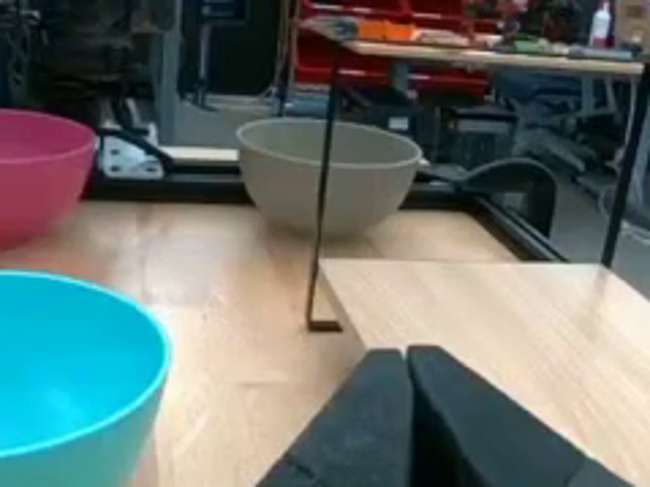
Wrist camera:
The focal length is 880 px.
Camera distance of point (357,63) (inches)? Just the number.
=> 144.2
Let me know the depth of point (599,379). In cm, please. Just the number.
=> 43.5
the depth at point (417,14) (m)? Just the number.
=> 4.092
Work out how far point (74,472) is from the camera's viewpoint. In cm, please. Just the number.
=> 28.8
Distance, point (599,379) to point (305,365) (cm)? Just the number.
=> 16.1
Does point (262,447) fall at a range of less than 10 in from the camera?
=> no
